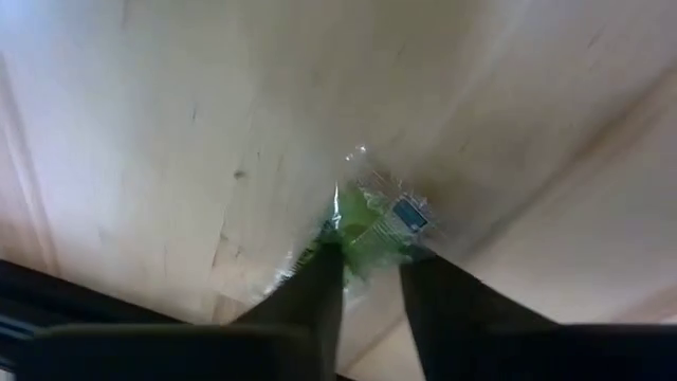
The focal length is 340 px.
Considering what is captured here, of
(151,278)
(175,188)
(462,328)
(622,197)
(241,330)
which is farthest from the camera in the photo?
(151,278)

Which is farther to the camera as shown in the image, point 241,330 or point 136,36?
point 136,36

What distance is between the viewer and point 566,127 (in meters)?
0.08

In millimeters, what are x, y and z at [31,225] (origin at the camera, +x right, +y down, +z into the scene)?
(-123, 13, 135)

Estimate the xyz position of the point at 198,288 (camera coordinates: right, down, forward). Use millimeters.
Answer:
(-61, 40, 146)

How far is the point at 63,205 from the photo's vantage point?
125 mm

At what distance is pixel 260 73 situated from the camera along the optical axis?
0.276ft

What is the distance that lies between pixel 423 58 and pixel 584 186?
5.7 centimetres

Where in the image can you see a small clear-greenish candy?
[369, 220]

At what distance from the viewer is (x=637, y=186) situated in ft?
0.29

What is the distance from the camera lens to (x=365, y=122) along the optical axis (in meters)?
0.09

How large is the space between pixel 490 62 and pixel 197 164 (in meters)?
0.09

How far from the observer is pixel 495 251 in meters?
0.11

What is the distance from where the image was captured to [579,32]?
0.229 feet

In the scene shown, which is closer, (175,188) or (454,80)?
(454,80)

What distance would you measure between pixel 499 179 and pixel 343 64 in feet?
0.17

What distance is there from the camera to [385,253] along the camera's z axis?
105 mm
